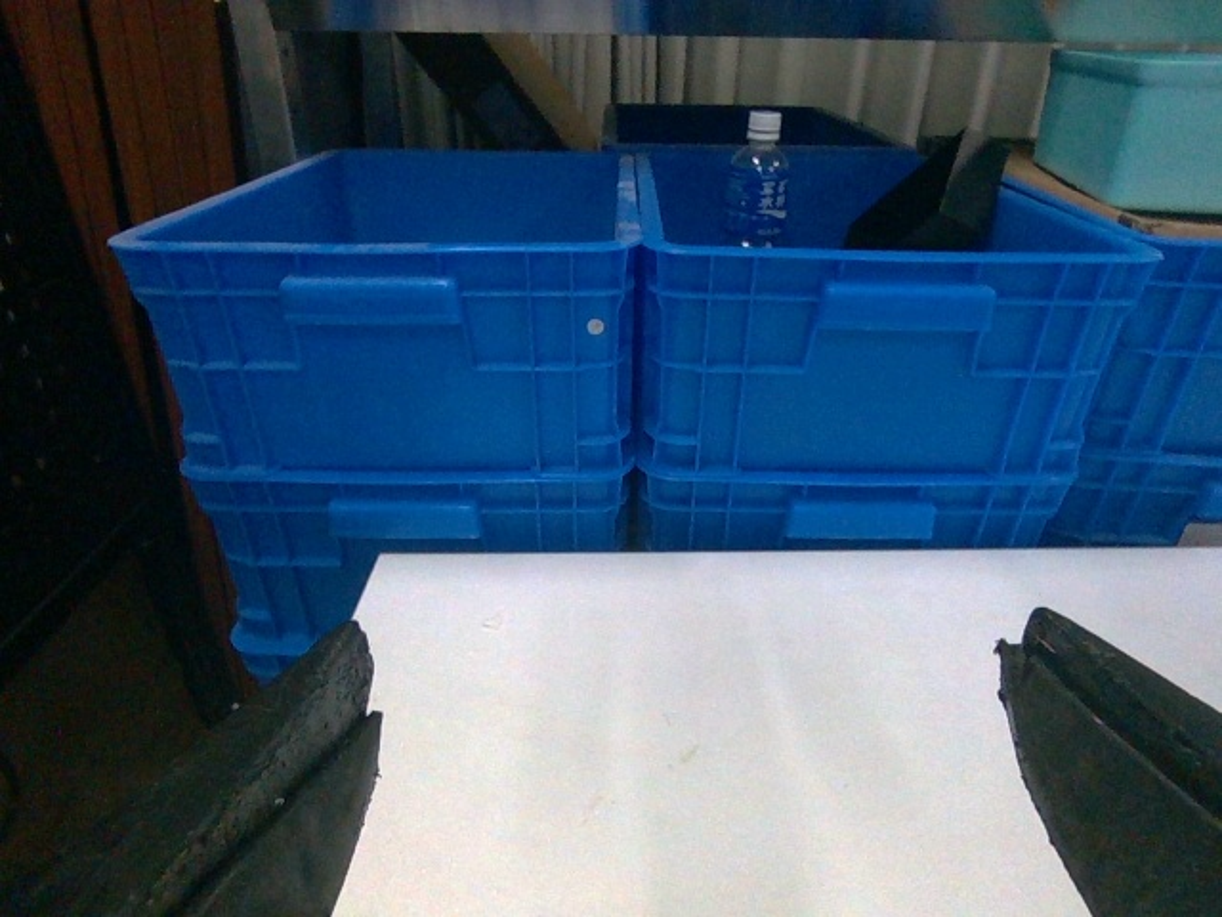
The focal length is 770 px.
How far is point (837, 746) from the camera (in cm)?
39.6
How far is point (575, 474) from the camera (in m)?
0.52
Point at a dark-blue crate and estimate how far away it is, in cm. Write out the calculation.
Pixel: (367, 306)
Endpoints: (147, 308), (630, 313)
Apparent span = √((630 - 147)² + (313 - 308)²) = 483 px
Real span ≈ 28.9 cm
Depth = focal length · real span / apparent span = 770 · 28.9 / 483 = 46.1 cm
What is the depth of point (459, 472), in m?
0.52
